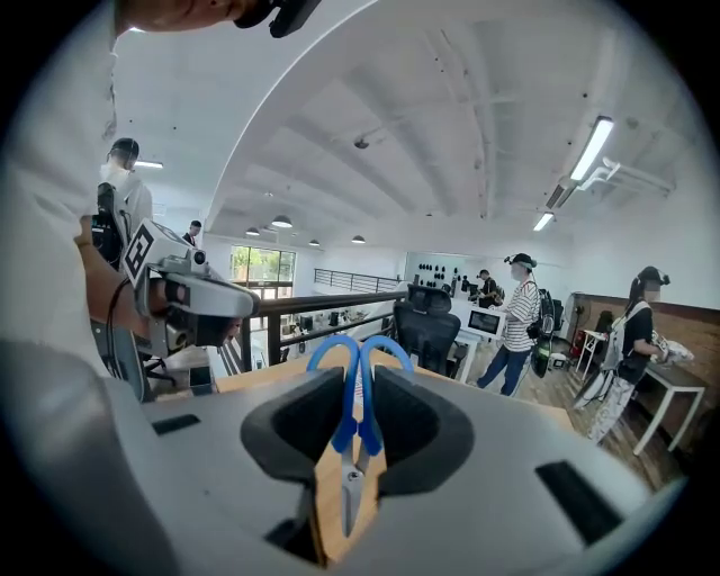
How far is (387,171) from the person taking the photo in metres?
3.495

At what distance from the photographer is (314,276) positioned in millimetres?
7383

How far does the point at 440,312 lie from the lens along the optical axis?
1.028m

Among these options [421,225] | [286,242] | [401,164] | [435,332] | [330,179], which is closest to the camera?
[435,332]

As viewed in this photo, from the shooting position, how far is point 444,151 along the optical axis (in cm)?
240.2

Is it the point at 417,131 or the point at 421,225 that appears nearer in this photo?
the point at 417,131

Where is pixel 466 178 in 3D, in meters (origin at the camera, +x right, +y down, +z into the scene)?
(2.276, -2.323, 2.998)

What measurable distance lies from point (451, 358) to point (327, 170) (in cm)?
432.6

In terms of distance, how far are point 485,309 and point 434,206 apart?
4.601 m

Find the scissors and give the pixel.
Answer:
(358,419)

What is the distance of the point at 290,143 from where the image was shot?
2.540 m

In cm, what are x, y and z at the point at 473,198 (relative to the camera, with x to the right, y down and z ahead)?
(295.3, -229.6, 375.4)

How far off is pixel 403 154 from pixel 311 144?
1775 millimetres

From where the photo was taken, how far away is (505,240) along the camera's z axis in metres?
4.135

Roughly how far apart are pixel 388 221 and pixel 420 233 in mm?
1268

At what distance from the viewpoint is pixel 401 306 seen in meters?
1.247

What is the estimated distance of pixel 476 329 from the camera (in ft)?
4.392
